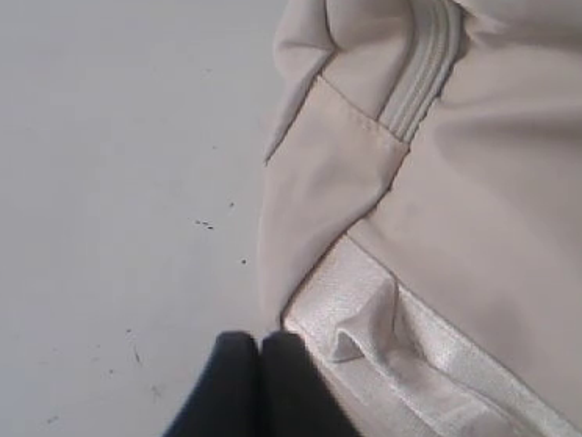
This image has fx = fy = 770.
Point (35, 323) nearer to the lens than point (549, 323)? No.
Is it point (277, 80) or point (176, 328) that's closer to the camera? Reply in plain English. Point (176, 328) is closer to the camera.
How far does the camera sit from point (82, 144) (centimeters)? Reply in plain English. Maybe 37.6 cm.
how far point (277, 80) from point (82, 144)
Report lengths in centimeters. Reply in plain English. Estimated: 10.8 cm.
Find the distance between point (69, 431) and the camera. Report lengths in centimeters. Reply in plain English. Approximately 26.6 cm.
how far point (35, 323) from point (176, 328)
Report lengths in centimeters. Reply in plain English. I'd say 5.6 cm.
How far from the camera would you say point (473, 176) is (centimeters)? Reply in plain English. About 25.1 cm from the camera.
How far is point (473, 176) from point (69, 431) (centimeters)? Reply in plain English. Estimated: 16.1 cm.
